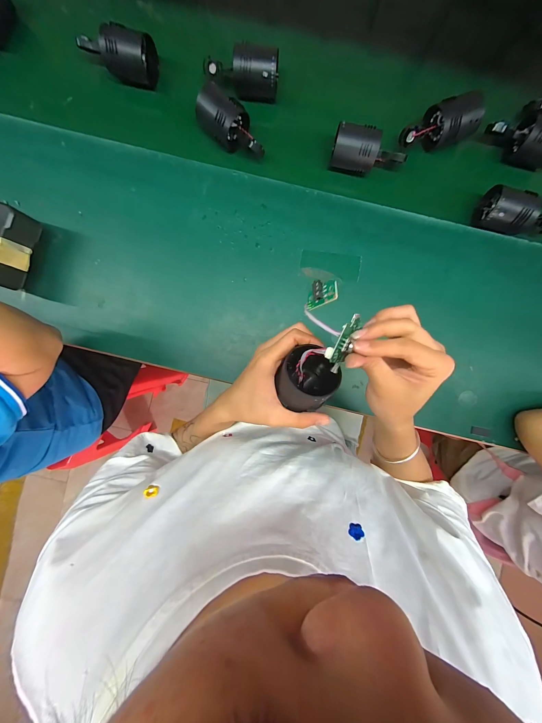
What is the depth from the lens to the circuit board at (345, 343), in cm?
21.5
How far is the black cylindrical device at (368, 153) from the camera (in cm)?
39.5
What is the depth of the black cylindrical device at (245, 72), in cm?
39.6
